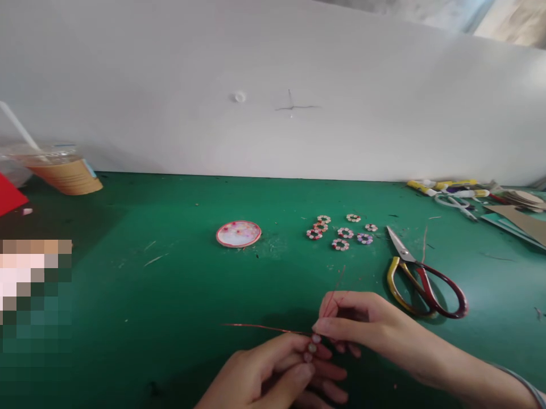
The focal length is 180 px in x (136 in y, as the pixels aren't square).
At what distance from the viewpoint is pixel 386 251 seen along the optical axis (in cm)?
29.4

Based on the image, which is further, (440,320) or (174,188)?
(174,188)

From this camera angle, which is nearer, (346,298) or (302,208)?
(346,298)

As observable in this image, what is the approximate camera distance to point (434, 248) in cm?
30.9

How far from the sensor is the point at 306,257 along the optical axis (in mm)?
284

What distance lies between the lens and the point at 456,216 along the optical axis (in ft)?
1.30

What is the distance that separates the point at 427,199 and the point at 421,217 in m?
0.14

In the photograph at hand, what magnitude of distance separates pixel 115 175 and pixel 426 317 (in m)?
0.76

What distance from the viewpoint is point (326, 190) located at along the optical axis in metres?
0.49

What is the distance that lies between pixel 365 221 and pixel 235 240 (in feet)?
0.91

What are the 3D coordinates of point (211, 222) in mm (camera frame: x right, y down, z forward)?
(-116, 47, 359)

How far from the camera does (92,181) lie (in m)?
0.45

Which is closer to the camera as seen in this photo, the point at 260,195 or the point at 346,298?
the point at 346,298

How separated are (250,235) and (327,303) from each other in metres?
0.19

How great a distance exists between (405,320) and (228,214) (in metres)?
0.34

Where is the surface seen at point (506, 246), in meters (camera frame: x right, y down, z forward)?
(0.502, 0.119, 0.315)

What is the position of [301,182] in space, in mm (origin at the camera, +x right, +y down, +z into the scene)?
(87, -91, 529)

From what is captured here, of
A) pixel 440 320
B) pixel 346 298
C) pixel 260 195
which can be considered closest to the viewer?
pixel 346 298

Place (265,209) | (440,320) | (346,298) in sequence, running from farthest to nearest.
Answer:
(265,209) > (440,320) > (346,298)

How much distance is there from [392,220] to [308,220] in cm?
19.9

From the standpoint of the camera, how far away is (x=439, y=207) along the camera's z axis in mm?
434

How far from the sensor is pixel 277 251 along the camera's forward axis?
29.6cm

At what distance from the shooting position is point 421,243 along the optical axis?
1.032 feet
